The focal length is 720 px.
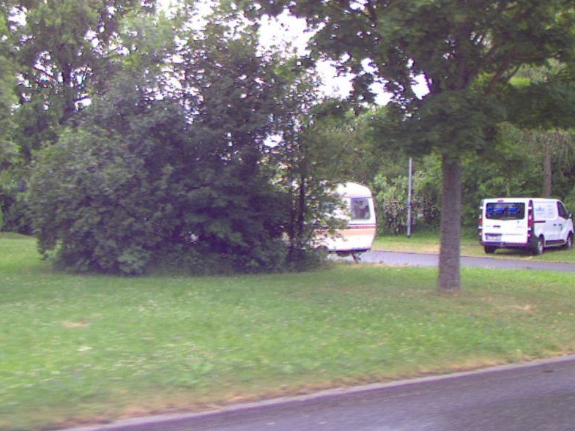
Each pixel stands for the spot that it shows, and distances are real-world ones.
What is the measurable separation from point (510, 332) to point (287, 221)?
9.26 meters

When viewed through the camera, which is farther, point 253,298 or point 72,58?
point 72,58

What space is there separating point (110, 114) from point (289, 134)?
14.7 ft

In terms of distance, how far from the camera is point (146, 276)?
1266 cm

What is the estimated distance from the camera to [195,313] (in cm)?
778

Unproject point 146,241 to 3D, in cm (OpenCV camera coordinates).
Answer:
(-310, 54, 1556)

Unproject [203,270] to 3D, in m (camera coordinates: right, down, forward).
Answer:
(-1.65, 1.03, 14.06)

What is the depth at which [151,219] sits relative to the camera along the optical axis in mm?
15035

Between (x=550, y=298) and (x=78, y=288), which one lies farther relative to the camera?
(x=550, y=298)

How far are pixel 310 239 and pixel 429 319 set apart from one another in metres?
8.94

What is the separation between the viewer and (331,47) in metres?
11.2

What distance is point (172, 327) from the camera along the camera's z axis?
7.07 meters

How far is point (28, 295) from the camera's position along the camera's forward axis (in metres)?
9.79

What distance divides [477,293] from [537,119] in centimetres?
317

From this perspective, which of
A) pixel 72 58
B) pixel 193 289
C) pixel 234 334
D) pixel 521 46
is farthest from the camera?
pixel 72 58

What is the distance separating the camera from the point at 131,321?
7.32 metres

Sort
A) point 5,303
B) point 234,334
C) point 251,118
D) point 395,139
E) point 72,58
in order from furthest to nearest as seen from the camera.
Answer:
1. point 72,58
2. point 251,118
3. point 395,139
4. point 5,303
5. point 234,334

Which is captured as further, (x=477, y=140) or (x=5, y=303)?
(x=477, y=140)

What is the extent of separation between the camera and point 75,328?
6.69 metres

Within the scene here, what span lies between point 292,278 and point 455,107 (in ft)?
12.8

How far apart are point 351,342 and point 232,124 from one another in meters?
8.49

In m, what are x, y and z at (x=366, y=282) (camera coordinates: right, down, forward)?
(1.24, 1.06, 12.49)

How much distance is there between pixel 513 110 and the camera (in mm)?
11793
